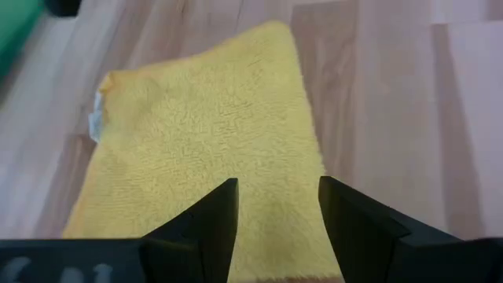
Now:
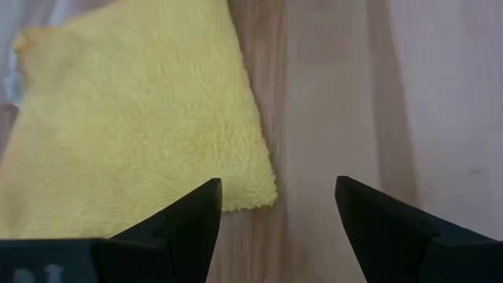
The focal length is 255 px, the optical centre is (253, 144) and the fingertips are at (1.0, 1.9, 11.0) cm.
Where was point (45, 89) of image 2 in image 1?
[122, 127]
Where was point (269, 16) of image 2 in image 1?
[338, 82]
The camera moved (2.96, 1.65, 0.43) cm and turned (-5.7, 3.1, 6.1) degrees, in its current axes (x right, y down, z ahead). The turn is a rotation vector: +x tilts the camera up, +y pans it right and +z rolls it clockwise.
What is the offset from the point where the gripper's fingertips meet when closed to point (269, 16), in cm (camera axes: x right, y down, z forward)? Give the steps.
Match in image 1: (338, 82)
Lens distortion: small
Without the rotation = (338, 82) rotated by (5.7, -3.1, -6.1) degrees = (317, 47)
Parallax in x = 317 - 269 = 48 px
Pixels from centre = 317 - 253 = 64 px
Depth = (focal length · move right - pixels from centre · move ahead) / parallax = (255 · 2.96 - 64 · 0.43) / 48 = (754.8 - 27.52) / 48 = 727.28 / 48 = 15.2 cm
Right of the camera = (x - centre x) · depth / focal length = (269 - 253) · 15.2 / 255 = 1.0 cm
Down from the camera = (y - centre y) · depth / focal length = (16 - 144) · 15.2 / 255 = -7.6 cm
Offset = (right, down, depth) - fingertips = (1.0, -7.6, 15.2) - (1.0, 1.9, 11.0) = (0.0, -9.5, 4.2) cm
Would closing now pinch that exact spot? no
